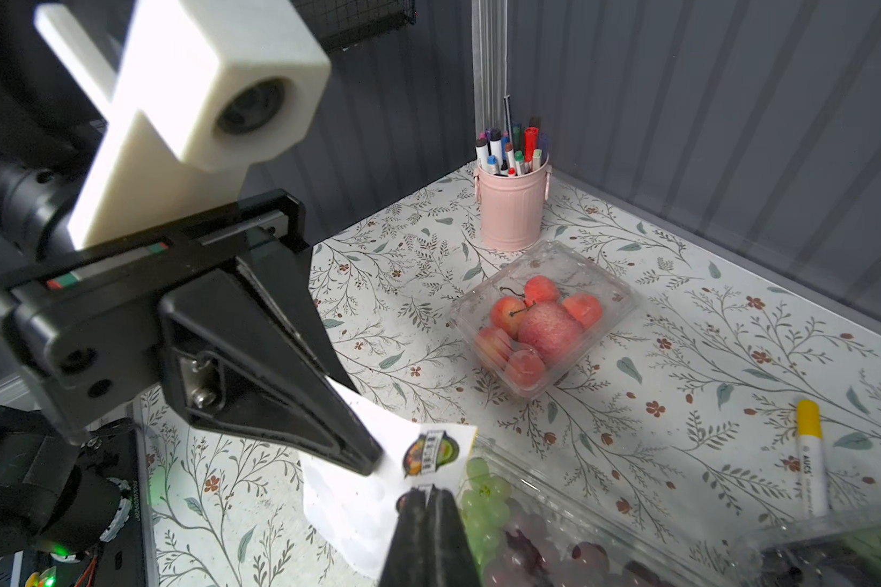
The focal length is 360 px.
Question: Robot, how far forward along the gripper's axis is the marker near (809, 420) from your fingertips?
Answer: 19.1 centimetres.

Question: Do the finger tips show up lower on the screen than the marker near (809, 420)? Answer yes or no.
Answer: Yes.

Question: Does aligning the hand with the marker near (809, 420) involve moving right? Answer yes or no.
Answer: Yes.

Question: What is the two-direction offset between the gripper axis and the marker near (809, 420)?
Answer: 34.1 centimetres right, then 14.6 centimetres down.

